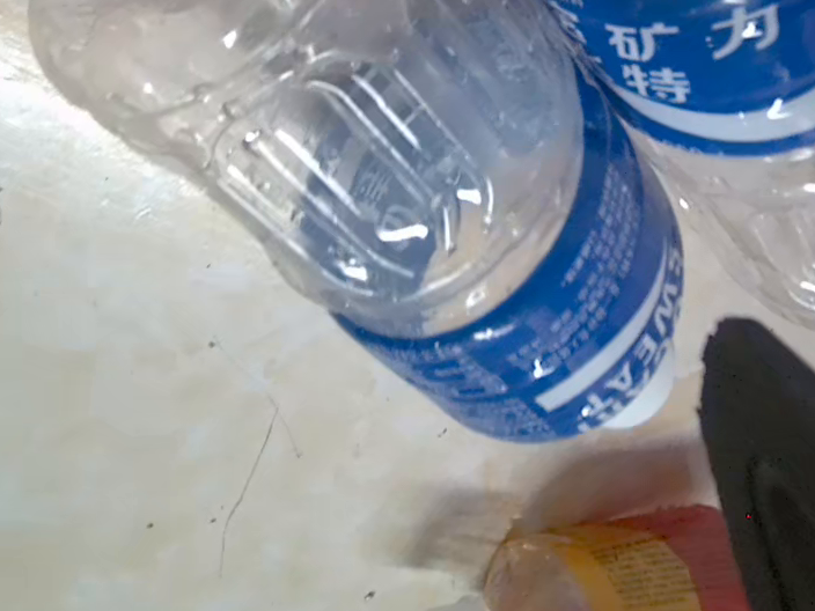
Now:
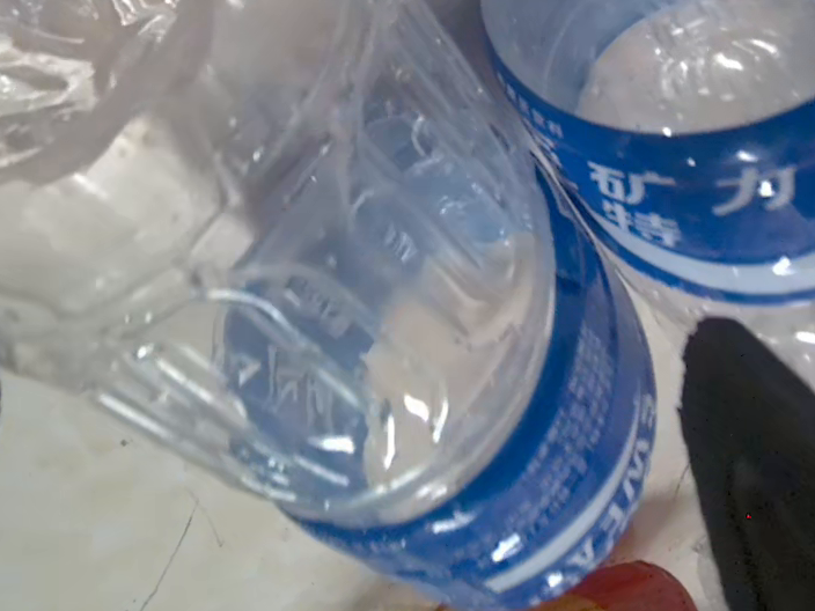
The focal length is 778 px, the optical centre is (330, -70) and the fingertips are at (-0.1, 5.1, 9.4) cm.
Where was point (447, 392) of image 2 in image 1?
[493, 192]
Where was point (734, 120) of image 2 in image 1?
out of view
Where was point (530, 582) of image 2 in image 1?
[576, 401]
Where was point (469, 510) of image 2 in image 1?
[517, 315]
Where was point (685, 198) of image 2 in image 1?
[688, 46]
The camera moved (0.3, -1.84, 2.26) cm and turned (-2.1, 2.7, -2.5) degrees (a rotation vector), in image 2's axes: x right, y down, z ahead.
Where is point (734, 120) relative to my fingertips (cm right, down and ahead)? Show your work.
Same point in image 1: out of view, so can't triangulate
Estimated depth ≈ 9.6 cm
Right of the camera ≈ 5.0 cm
Down from the camera ≈ 2.2 cm
From the fingertips = (right, down, depth) - fingertips = (5.0, 2.2, 9.6) - (-0.1, 5.1, 9.4) = (5.1, -2.9, 0.2) cm
Would closing now pinch that exact spot? no
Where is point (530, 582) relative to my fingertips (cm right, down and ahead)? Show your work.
Same point in image 1: (576, 401)
Lens distortion: small
Without the rotation = (576, 401) rotated by (2.1, -2.7, 2.5) degrees = (512, 366)
Disparity in y = 366 - 582 = -216 px
Pixels from centre = 366 - (-70) = 436 px
Depth = (focal length * move down - pixels from centre * move ahead) / disparity = (778 * (-1.84) - 436 * 2.26) / (-216) = (-1431.52 - 985.36) / (-216) = -2416.88 / (-216) = 11.2 cm
Right of the camera ≈ 2.9 cm
Down from the camera ≈ 8.8 cm
From the fingertips = (right, down, depth) - fingertips = (2.9, 8.8, 11.2) - (-0.1, 5.1, 9.4) = (3.0, 3.7, 1.8) cm
Would closing now pinch that exact spot? no
